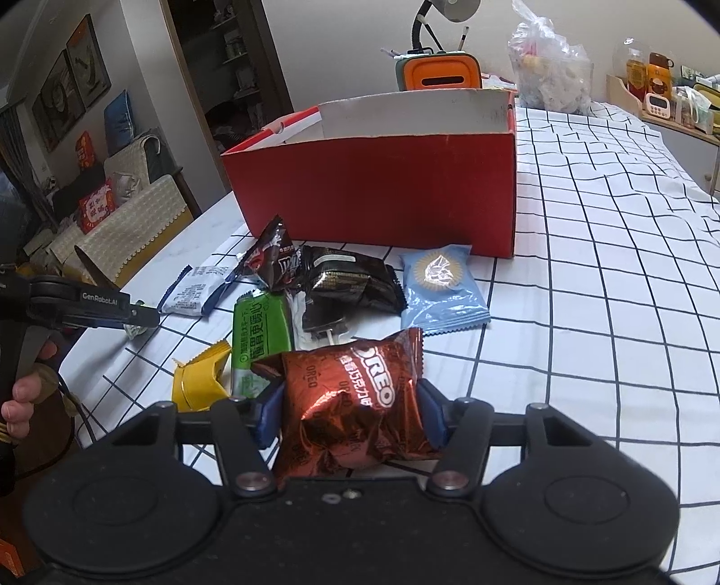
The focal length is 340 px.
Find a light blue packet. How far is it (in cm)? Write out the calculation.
Location: (443, 290)
Edge pixels: (405, 295), (478, 286)
Apparent span = √((478 - 405)² + (295 - 286)²) = 74 px
True span ≈ 5.2 cm
Distance from the camera = focal length × true span / apparent span = 340 × 5.2 / 74 = 23.9 cm
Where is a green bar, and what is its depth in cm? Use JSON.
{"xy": [260, 333], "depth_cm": 22.2}
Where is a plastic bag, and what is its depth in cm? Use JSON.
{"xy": [549, 68], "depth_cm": 49.0}
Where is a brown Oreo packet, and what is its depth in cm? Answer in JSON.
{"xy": [351, 401], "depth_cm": 12.2}
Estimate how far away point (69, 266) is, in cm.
156.3
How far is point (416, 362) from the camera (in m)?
0.14
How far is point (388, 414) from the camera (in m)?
0.12
